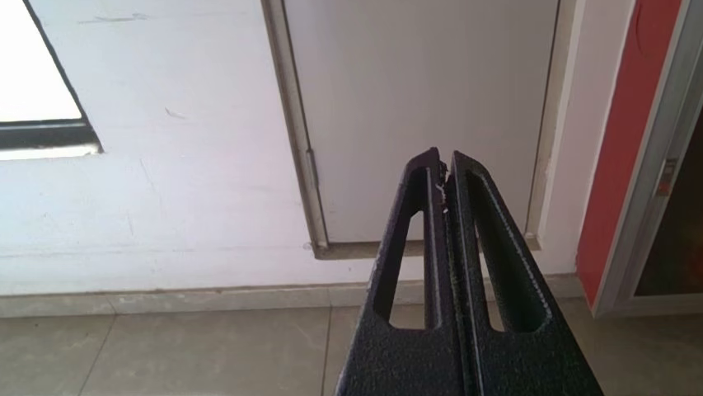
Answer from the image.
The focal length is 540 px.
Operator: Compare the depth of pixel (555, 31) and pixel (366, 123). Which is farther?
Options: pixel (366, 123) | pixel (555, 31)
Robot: pixel (366, 123)
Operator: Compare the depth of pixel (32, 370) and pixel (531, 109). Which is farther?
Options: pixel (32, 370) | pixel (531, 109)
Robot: pixel (32, 370)
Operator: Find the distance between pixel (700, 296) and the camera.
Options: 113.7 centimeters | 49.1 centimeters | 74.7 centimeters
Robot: 113.7 centimeters
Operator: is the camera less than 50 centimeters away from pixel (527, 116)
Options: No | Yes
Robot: No
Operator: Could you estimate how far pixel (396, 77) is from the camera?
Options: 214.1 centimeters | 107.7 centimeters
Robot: 107.7 centimeters
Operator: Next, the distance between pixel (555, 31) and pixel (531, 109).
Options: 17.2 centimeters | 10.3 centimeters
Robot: 17.2 centimeters
